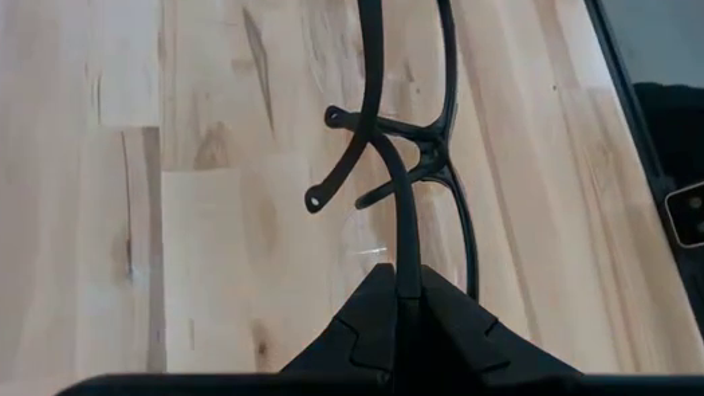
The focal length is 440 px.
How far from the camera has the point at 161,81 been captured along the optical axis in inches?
11.30

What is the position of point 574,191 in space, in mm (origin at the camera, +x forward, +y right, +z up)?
(324, 170, 5)

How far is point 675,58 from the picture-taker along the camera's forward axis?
1550 millimetres

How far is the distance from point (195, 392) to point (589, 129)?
14.98 inches

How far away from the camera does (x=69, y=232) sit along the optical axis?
0.809ft

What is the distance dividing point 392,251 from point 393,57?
0.15 metres

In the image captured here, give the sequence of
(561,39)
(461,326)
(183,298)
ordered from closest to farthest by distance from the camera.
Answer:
1. (461,326)
2. (183,298)
3. (561,39)

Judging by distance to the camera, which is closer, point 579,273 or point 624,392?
point 624,392

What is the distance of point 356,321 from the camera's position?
0.07 meters

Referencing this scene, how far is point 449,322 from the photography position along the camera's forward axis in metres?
0.07

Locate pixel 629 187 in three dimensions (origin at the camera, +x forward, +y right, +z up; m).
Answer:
(0.336, 0.222, 0.009)

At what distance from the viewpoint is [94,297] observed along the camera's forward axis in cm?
23.8

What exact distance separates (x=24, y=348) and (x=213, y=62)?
198 millimetres

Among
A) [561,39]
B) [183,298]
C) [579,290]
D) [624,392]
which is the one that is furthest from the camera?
[561,39]

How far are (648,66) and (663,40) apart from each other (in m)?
0.16

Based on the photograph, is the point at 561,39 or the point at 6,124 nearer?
the point at 6,124

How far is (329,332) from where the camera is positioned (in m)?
0.07

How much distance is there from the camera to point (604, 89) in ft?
1.20

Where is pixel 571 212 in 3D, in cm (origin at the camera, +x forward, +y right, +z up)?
(31.8, 16.5, -1.1)

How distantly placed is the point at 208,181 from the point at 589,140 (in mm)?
291

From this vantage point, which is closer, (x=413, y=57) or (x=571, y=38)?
(x=413, y=57)

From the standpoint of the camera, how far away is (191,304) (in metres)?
0.25

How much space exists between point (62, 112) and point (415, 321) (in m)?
0.27
